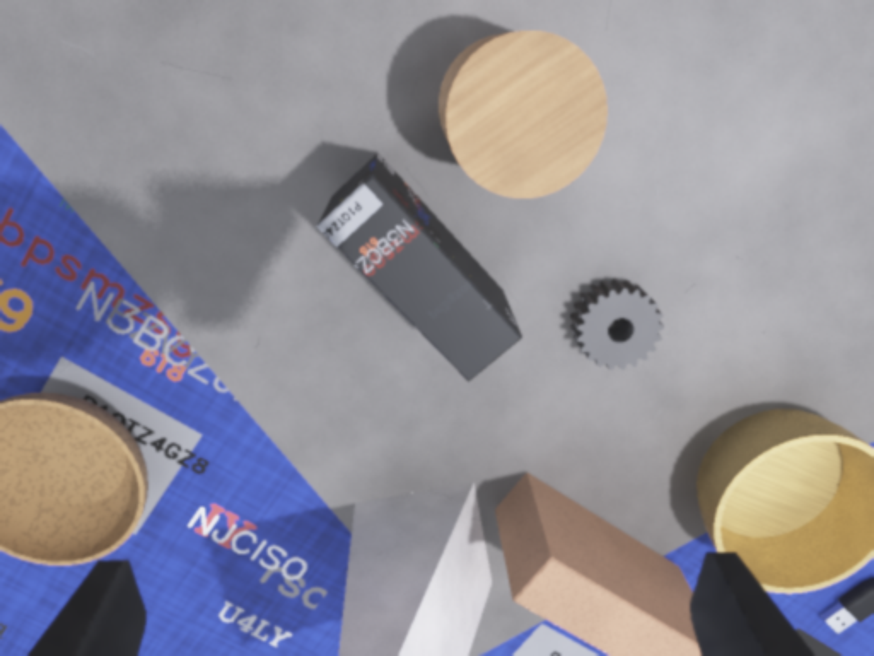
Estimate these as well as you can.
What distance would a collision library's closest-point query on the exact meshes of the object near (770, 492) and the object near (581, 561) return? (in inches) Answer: 0.9 inches.
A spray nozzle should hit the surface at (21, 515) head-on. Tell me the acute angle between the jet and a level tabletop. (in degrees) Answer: 38 deg.
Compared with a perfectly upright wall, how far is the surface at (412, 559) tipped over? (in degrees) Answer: 0 deg.
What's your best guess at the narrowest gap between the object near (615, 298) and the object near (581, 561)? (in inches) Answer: 2.6 inches.
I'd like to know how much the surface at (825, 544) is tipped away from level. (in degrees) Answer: 82 deg.
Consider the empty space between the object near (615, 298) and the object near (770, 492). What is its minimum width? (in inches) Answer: 2.3 inches.
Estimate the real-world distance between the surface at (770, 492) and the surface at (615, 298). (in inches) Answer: 5.4 inches.
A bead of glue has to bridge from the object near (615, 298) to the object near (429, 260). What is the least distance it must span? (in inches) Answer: 1.2 inches.
